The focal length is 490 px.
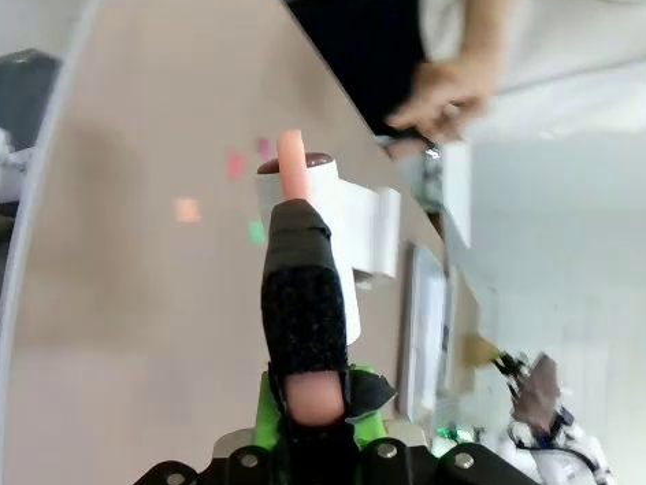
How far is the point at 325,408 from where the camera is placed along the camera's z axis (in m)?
0.115

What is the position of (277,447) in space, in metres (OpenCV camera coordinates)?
(-0.012, 0.051, 0.115)

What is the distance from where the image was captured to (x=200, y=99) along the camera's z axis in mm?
374

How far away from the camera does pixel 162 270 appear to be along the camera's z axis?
335 millimetres

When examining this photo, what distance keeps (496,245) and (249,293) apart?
3957mm

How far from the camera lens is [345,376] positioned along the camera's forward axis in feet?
0.381

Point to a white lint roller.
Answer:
(330,214)

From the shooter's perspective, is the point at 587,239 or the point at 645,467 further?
the point at 587,239

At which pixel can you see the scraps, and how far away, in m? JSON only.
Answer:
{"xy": [188, 208], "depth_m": 0.362}

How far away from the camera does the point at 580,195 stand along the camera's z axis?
3.483 metres

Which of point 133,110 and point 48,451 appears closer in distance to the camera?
point 48,451

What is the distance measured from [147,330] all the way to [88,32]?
200 millimetres

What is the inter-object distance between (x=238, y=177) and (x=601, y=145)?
3.074 metres

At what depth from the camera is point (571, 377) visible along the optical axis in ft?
11.502

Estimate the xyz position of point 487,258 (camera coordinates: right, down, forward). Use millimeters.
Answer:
(1421, 125, 4097)

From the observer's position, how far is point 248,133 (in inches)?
17.38

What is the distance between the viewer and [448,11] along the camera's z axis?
0.780 meters

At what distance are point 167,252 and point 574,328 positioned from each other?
12.981ft

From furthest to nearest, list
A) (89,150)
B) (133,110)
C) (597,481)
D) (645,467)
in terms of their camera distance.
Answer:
(645,467)
(597,481)
(133,110)
(89,150)

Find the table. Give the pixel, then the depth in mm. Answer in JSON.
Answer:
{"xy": [119, 277], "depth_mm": 298}
